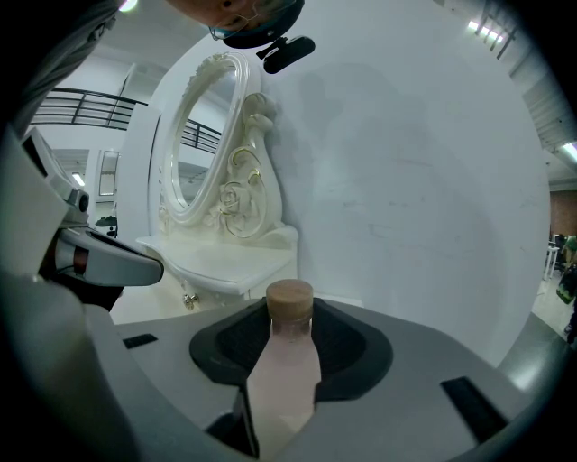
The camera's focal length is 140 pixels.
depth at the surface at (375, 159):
7.1 inches.
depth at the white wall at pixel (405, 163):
6.3 inches.
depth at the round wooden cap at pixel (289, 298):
3.3 inches.
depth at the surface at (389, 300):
7.2 inches.
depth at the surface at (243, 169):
9.7 inches.
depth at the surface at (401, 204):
6.7 inches.
